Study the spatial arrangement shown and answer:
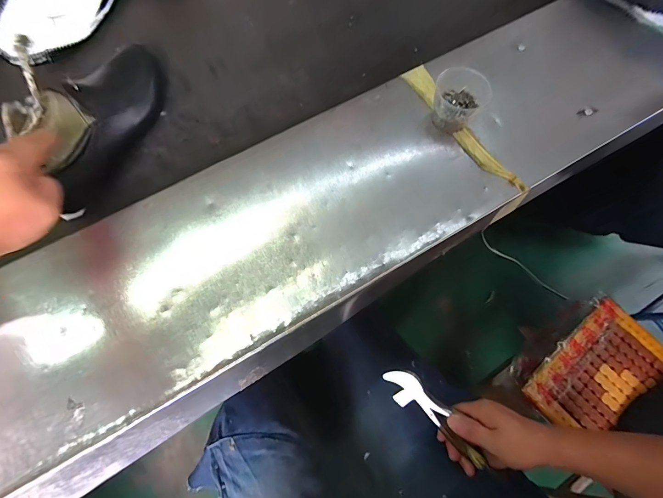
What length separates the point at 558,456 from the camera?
1.226 feet

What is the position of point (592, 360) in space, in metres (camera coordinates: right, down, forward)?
(0.428, 0.183, 0.546)

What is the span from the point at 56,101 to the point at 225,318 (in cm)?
31.3

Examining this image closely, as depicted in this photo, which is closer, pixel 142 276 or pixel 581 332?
pixel 142 276

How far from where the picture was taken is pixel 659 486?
33.3 centimetres

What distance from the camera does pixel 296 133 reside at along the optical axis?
0.418 metres

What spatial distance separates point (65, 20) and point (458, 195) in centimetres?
61.3

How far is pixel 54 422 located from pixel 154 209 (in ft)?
0.771

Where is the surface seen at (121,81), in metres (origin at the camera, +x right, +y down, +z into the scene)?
(-0.284, -0.227, 0.450)

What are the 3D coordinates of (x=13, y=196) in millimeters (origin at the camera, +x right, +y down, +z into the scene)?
(-273, -45, 285)

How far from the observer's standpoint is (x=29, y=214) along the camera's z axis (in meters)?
0.296

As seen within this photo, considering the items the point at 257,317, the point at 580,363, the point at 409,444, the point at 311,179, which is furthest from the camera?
the point at 580,363

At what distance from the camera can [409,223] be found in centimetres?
38.4

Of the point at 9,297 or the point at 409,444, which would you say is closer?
the point at 9,297

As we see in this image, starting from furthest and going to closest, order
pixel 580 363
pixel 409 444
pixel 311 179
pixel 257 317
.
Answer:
pixel 580 363
pixel 409 444
pixel 311 179
pixel 257 317

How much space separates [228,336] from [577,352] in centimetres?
56.1

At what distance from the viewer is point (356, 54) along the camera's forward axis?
1.710 feet

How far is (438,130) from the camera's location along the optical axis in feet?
1.389

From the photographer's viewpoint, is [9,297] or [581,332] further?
[581,332]

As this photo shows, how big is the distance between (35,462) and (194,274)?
0.224 m

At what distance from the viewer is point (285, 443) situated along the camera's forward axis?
0.460 meters

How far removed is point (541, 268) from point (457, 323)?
0.446 metres

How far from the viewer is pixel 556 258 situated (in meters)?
1.127
